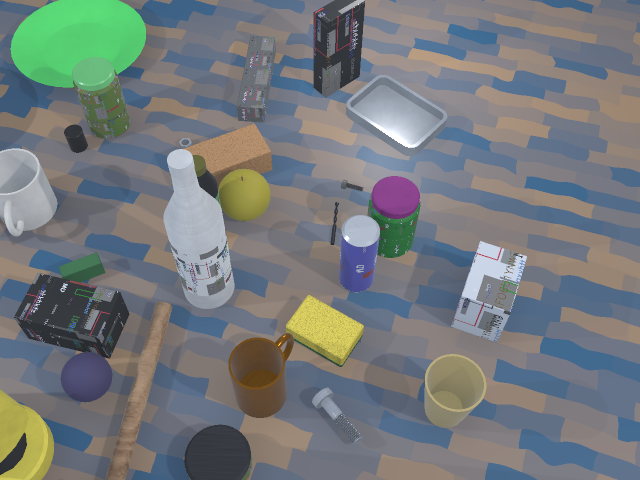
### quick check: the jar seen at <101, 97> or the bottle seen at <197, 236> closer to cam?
bottle

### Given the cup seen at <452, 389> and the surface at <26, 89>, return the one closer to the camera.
cup seen at <452, 389>

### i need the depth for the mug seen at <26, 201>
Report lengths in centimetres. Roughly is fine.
113

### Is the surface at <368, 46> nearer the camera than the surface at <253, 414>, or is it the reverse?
surface at <253, 414>

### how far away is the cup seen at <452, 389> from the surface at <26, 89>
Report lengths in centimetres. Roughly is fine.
91

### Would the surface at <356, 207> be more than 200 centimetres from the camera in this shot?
No

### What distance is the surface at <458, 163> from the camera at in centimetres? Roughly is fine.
126

